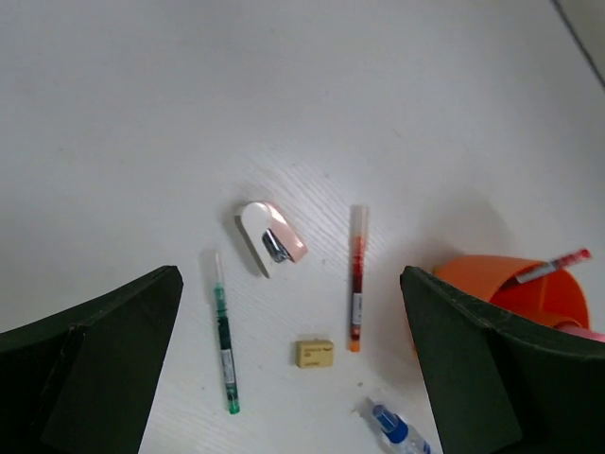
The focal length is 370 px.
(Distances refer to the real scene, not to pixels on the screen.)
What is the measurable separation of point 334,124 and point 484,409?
0.293 m

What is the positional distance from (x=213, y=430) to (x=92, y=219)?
20.0 cm

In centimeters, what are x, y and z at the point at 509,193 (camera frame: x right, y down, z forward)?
(23.8, -4.5, 42.6)

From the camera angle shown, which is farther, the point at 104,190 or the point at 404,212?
the point at 404,212

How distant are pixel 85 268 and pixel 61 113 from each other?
0.370 ft

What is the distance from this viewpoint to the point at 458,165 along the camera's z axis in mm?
396

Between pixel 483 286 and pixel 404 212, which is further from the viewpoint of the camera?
pixel 404 212

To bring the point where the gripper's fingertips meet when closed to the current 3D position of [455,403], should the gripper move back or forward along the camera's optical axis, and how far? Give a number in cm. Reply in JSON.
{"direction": "back", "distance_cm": 5.1}

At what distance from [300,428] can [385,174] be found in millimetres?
255

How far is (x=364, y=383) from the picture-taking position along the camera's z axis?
0.367m

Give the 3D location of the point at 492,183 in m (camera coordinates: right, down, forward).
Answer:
(0.211, -0.056, 0.415)

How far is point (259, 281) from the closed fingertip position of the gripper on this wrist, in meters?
0.178

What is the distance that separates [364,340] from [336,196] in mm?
145

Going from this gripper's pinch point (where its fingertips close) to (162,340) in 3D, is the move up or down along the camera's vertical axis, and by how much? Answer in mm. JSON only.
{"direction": "down", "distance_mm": 22}

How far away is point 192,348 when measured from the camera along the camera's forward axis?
0.998 feet

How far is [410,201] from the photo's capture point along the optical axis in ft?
1.231

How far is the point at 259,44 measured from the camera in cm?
31.1

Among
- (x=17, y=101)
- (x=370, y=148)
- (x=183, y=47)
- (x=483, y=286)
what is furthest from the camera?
(x=370, y=148)

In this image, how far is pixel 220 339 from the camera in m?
0.305

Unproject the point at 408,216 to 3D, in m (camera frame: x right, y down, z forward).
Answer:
(0.105, -0.017, 0.376)

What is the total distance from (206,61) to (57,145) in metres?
0.128

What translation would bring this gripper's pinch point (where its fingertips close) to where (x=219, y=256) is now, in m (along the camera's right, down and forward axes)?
(-0.065, 0.004, 0.159)

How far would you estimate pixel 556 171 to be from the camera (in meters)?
0.454

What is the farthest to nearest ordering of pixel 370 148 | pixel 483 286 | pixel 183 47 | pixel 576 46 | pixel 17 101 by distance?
pixel 576 46 → pixel 370 148 → pixel 483 286 → pixel 183 47 → pixel 17 101

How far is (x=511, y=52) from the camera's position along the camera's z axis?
417 millimetres

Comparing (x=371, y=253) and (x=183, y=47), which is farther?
(x=371, y=253)

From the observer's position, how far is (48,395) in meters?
0.074
